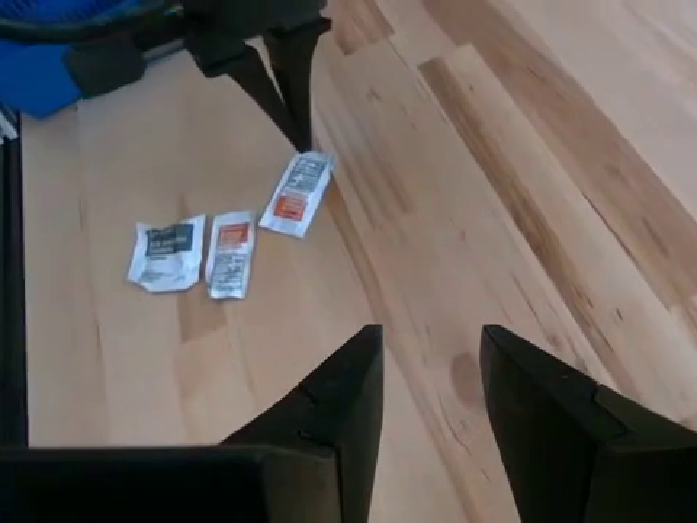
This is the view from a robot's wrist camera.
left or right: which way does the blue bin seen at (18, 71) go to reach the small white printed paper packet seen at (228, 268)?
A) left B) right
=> B
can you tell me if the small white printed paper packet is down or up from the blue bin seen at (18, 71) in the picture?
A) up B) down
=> B
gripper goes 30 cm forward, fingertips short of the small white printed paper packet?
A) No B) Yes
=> A
